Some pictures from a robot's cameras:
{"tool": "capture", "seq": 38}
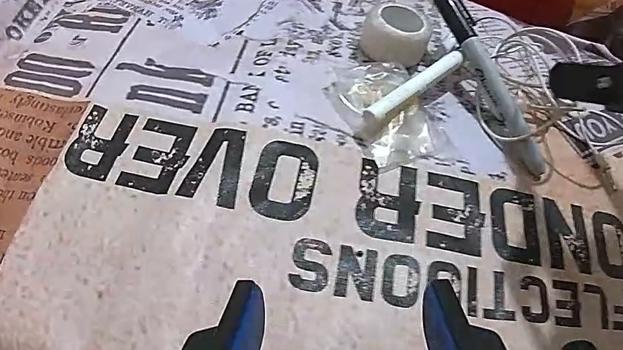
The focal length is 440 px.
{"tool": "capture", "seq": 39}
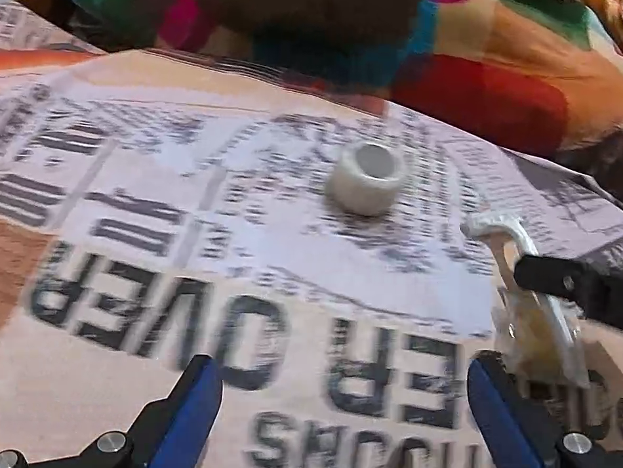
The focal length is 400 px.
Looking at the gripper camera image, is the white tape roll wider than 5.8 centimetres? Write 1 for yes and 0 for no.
0
